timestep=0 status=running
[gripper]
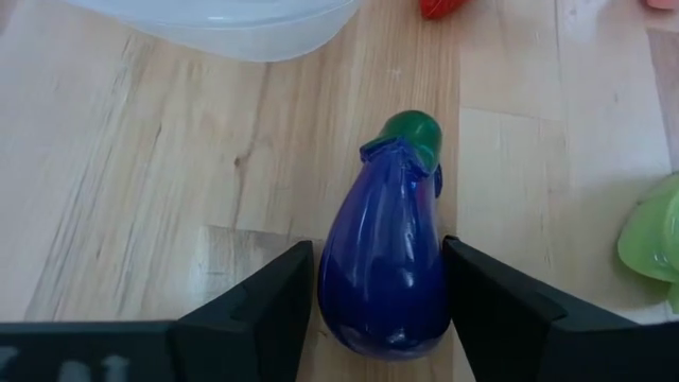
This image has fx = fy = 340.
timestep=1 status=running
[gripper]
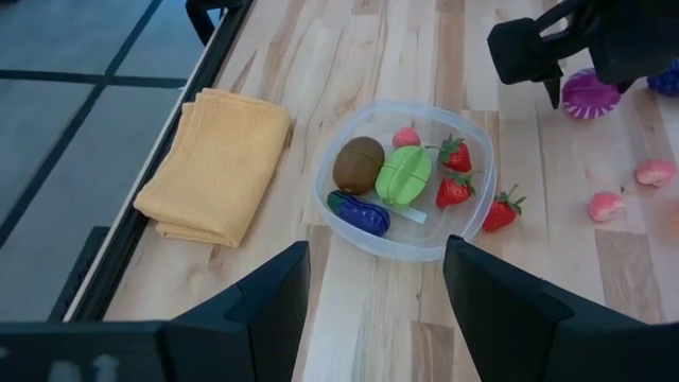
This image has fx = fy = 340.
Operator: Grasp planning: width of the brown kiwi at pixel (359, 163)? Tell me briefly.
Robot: Somewhere near 0.047 meters.
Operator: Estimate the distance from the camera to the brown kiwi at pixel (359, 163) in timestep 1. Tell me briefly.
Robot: Looks like 0.352 meters.
